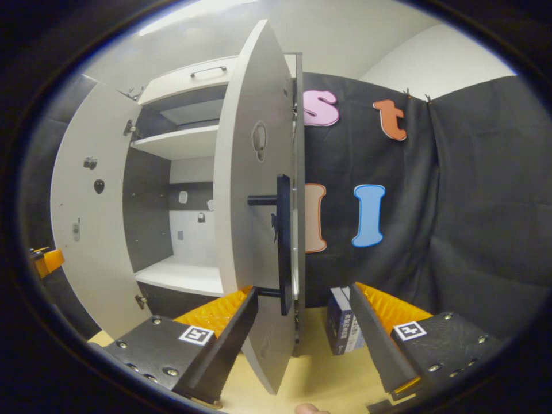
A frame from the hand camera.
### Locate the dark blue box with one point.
(344, 328)

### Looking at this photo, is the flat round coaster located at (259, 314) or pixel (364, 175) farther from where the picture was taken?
I don't see the flat round coaster anywhere in the frame.

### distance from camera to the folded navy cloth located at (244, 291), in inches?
I can't spot any folded navy cloth.

